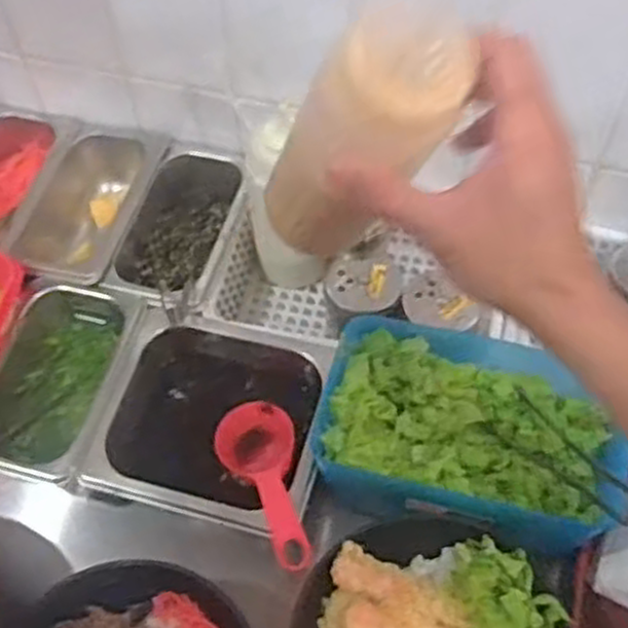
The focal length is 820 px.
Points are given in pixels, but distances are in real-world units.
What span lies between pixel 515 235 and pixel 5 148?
628 millimetres

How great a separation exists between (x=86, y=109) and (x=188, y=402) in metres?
0.307

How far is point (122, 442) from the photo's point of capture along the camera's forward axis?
2.185 feet

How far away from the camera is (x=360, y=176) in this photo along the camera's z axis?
379 millimetres

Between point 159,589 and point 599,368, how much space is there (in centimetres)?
36.4

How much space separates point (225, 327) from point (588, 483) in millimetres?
305

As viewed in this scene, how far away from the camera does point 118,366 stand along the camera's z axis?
26.15 inches

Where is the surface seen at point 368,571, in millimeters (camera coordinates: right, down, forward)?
(37, 178, 555)

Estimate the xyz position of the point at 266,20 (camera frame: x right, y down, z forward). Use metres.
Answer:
(-0.036, -0.219, 0.643)

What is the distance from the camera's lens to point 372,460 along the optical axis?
1.926 ft

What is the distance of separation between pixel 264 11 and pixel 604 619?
521 mm

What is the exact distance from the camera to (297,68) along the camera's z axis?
66.1 cm

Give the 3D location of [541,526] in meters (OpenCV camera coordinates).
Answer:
(0.152, 0.144, 0.547)

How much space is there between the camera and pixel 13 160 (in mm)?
840

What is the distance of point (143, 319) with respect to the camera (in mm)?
682

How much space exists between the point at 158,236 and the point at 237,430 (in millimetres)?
215

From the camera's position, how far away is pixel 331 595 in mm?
564

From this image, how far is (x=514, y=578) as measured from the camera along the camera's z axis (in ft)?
1.808
